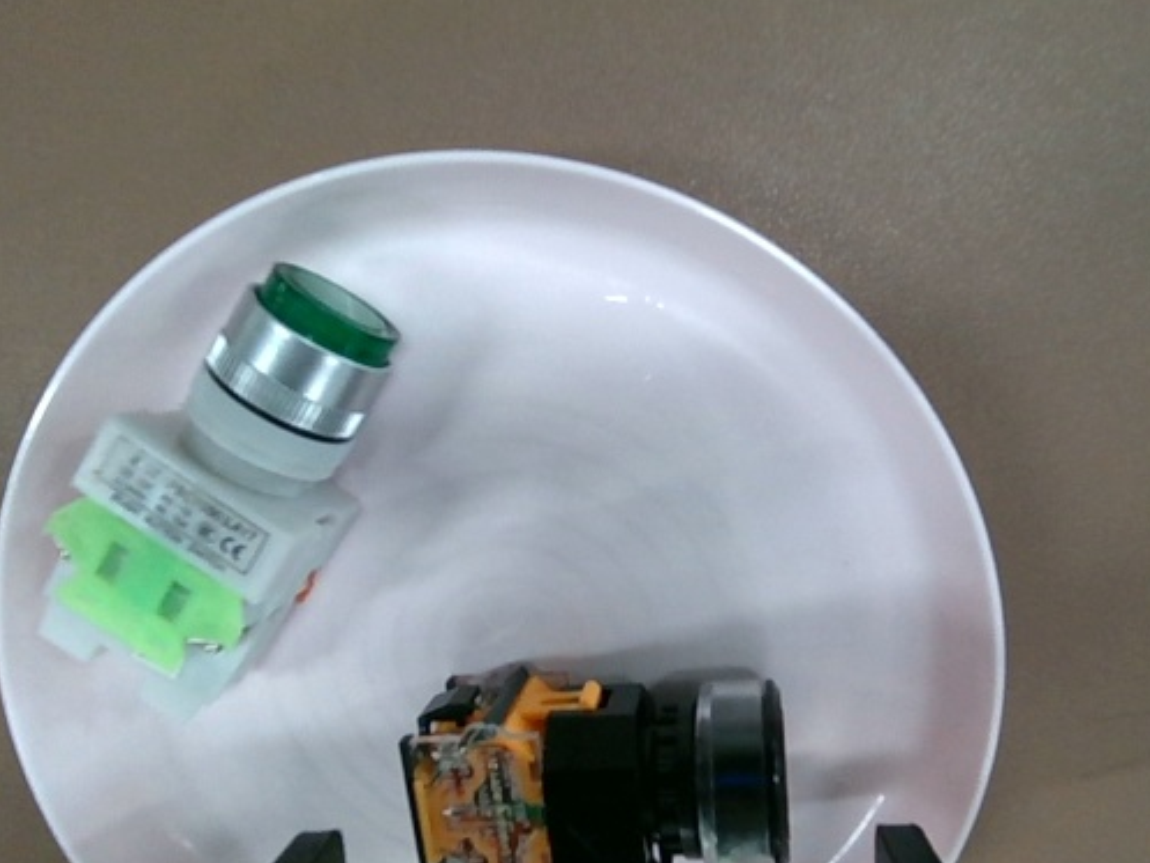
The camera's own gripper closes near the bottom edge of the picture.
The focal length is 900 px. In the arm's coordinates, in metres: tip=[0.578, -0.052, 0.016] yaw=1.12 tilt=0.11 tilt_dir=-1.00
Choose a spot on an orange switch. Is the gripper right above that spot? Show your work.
Orange switch: pixel (595, 785)
Going straight down, the gripper lands at: (610, 843)
Gap right in the image ≈ -0.002 m
Gap up in the image ≈ 0.015 m
Image right, in the arm's axes = (cos(yaw), sin(yaw)) = (cos(1.12), sin(1.12)) = (0.436, 0.900)
Image up, in the arm's axes = (-sin(yaw), cos(yaw)) = (-0.900, 0.436)
Move = gap right × image right + gap up × image up = -0.002 × (0.436, 0.900) + 0.015 × (-0.900, 0.436) = (-0.014, 0.005) m
Goal = tip + move = (0.578, -0.052) + (-0.014, 0.005) = (0.564, -0.047) m
Distance to move = √((-0.014)² + 0.005²) = 0.015 m
Lined up (within 0.02 m)? 0.015 < 0.02, so yes
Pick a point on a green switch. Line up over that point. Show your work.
Green switch: pixel (211, 514)
Going straight down, the gripper lands at: (610, 843)
Gap right in the image ≈ -0.064 m
Gap up in the image ≈ 0.063 m
Image right, in the arm's axes = (cos(yaw), sin(yaw)) = (cos(1.12), sin(1.12)) = (0.436, 0.900)
Image up, in the arm's axes = (-sin(yaw), cos(yaw)) = (-0.900, 0.436)
Move = gap right × image right + gap up × image up = -0.064 × (0.436, 0.900) + 0.063 × (-0.900, 0.436) = (-0.085, -0.030) m
Goal = tip + move = (0.578, -0.052) + (-0.085, -0.030) = (0.493, -0.082) m
Distance to move = √((-0.085)² + (-0.030)²) = 0.090 m
Lined up before the move (within 0.02 m)? 0.090 ≥ 0.02, so no
